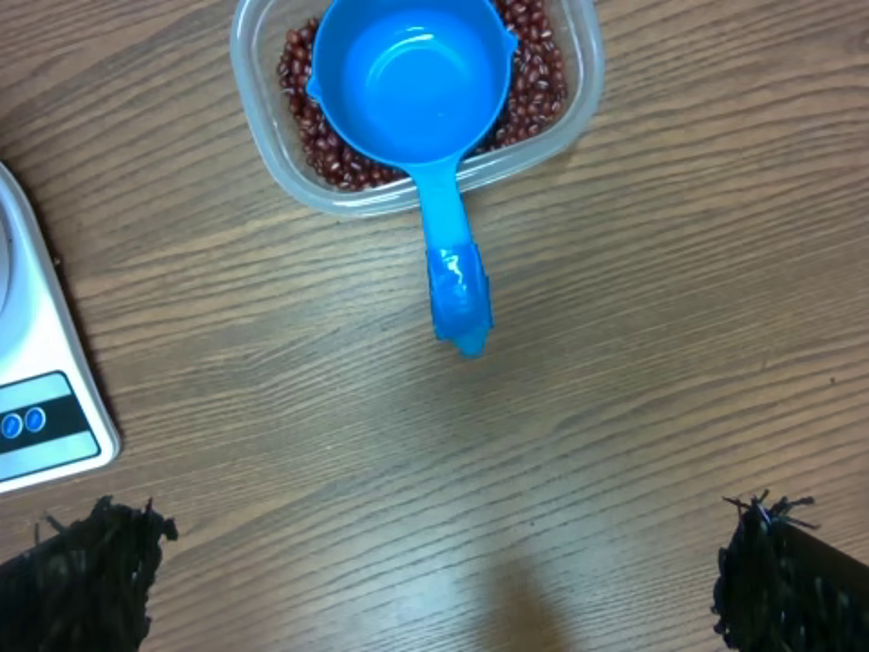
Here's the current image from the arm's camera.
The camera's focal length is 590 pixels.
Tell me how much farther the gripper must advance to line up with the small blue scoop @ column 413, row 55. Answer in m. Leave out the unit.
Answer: 0.249
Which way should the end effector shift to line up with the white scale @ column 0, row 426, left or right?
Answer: left
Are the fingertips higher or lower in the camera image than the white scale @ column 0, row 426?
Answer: lower
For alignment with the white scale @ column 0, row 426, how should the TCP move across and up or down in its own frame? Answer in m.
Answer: left: 0.259; down: 0.123
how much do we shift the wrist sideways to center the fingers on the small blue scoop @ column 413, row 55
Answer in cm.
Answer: left: 1.8
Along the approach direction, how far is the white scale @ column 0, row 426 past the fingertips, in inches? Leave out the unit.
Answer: 8.1
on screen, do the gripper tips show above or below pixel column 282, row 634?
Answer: above
